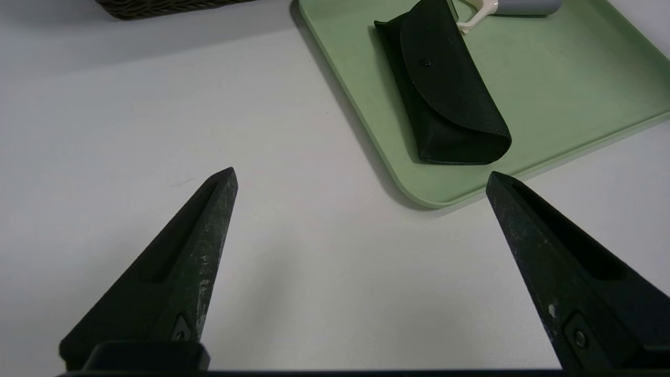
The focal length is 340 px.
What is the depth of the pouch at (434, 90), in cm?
28.2
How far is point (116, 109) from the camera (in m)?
0.264
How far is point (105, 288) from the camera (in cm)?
21.0
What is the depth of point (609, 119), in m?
0.340
